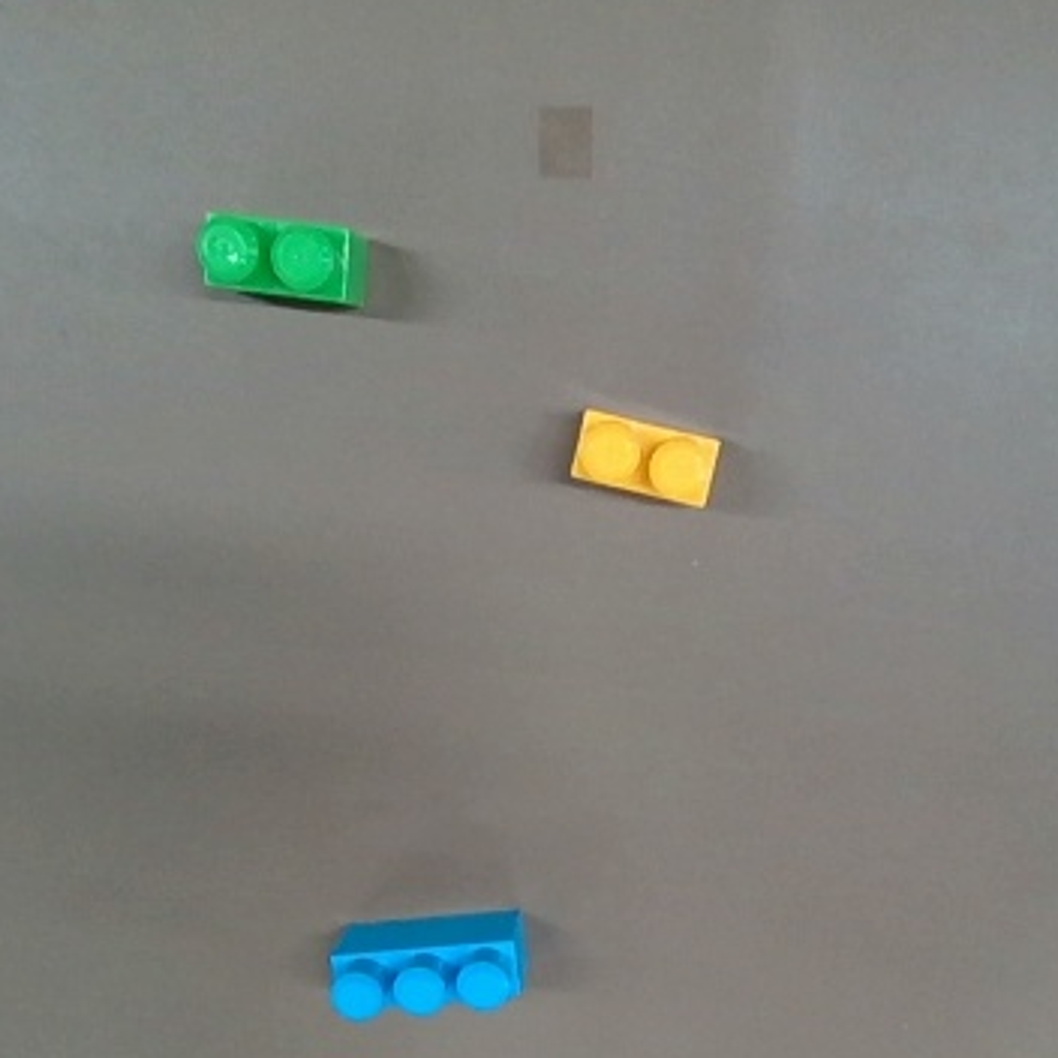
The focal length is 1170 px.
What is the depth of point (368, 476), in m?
0.566
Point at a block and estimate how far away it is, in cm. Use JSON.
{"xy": [431, 963], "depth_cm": 58.9}
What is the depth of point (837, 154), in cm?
52.3
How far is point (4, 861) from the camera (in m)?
0.621
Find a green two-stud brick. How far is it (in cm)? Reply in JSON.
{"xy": [299, 259], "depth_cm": 49.1}
